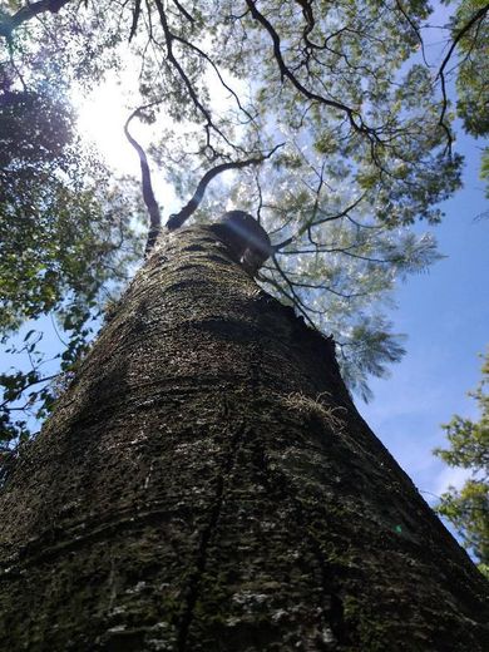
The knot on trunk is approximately 0.24 m in width.
